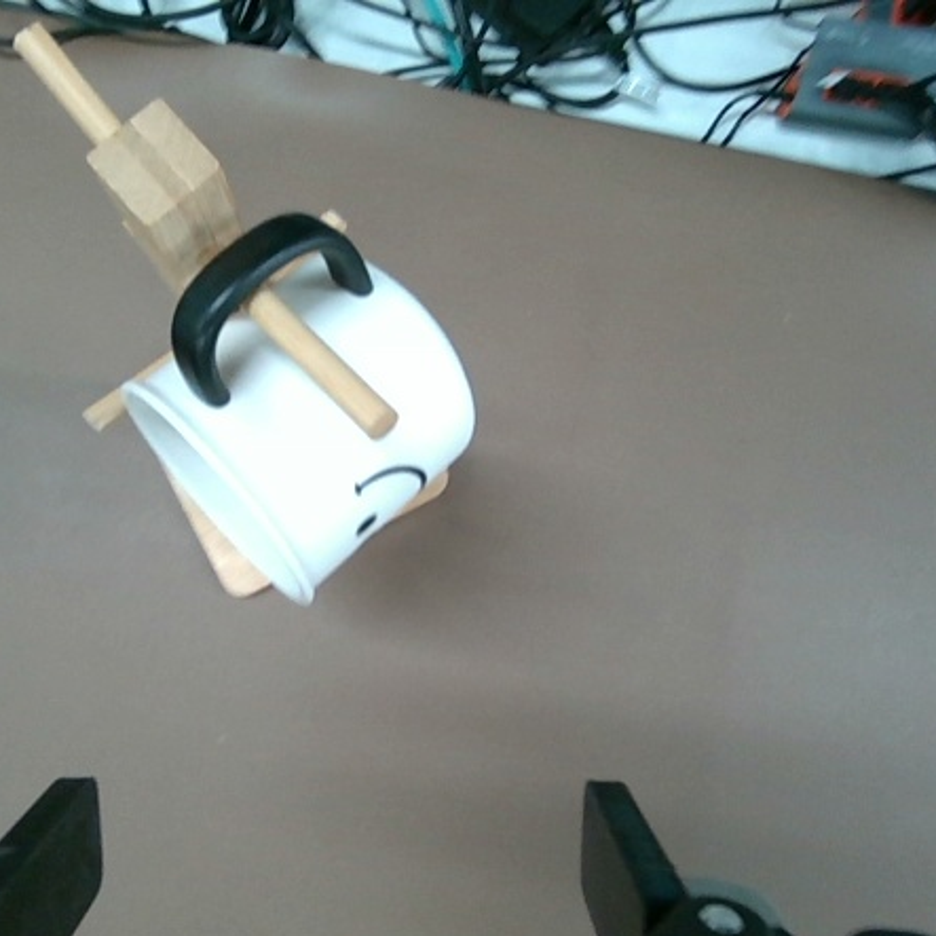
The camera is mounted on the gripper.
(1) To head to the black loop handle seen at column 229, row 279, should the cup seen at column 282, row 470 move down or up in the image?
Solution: up
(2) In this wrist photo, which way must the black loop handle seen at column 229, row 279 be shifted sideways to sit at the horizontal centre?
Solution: right
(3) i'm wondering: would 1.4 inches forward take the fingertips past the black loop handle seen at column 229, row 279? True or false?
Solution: false
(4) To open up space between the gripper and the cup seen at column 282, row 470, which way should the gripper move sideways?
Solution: right
